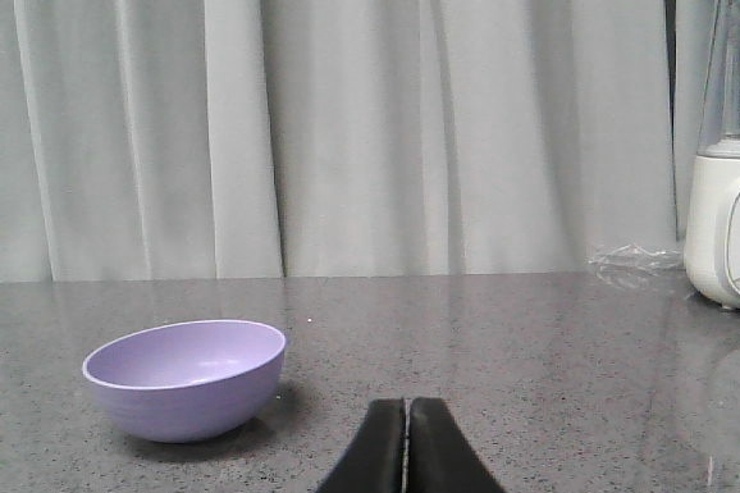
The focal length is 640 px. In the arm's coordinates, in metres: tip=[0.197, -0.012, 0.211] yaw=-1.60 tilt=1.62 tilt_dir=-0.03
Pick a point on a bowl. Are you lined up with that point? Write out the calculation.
Bowl: pixel (167, 361)
Spot straight below the gripper: below the picture
Gap right in the picture ≈ -0.186 m
Gap up in the picture ≈ 0.348 m
Picture right, in the arm's axes = (cos(yaw), sin(yaw)) = (cos(-1.60), sin(-1.60)) = (-0.029, -1.000)
Picture up, in the arm's axes = (-sin(yaw), cos(yaw)) = (1.000, -0.029)
Move = gap right × picture right + gap up × picture up = -0.186 × (-0.029, -1.000) + 0.348 × (1.000, -0.029) = (0.353, 0.176) m
Target = tip + move = (0.197, -0.012) + (0.353, 0.176) = (0.550, 0.164) m
Distance to move = √(0.353² + 0.176²) = 0.394 m
Lined up (within 0.02 m)? 0.394 ≥ 0.02, so no
